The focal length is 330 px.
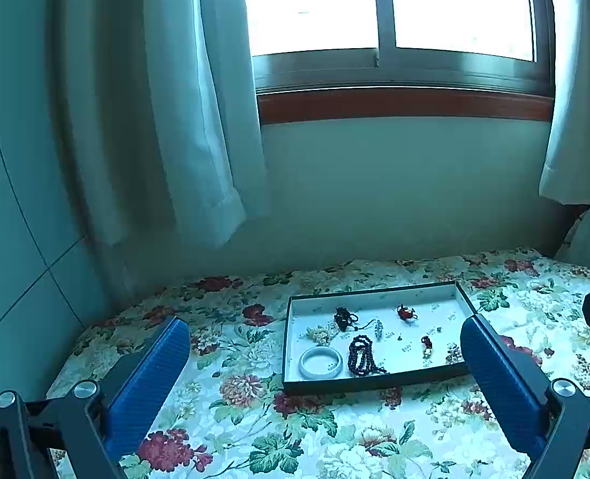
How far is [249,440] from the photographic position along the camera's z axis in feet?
1.275

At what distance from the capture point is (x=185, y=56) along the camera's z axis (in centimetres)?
47.7

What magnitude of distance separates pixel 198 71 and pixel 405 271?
0.605 meters

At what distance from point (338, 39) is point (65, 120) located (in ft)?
2.414

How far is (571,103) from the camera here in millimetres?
499

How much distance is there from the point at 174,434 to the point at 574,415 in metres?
0.487

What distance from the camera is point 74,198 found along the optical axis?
723 millimetres

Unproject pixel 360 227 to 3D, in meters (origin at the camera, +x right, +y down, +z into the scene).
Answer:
(0.164, -0.030, 0.825)

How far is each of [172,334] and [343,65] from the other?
2.793 ft

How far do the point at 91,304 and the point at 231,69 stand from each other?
68.8 centimetres

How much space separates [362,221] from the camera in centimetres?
81.9

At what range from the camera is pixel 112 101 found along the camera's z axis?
596 millimetres

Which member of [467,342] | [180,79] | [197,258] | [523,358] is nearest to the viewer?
[523,358]

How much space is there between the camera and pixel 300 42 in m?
0.762

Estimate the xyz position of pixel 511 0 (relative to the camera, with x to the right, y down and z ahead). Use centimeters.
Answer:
(63.6, -72.4, 63.5)

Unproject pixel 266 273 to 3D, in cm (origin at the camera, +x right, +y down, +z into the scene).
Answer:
(-7.2, 8.5, 81.8)

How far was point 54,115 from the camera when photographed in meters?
0.614

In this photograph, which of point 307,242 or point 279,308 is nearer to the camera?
point 279,308

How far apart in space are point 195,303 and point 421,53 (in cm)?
85.2

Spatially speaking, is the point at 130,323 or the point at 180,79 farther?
the point at 130,323

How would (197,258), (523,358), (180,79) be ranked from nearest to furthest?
1. (523,358)
2. (180,79)
3. (197,258)

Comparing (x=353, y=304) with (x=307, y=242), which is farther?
(x=307, y=242)

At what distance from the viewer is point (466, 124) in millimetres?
709
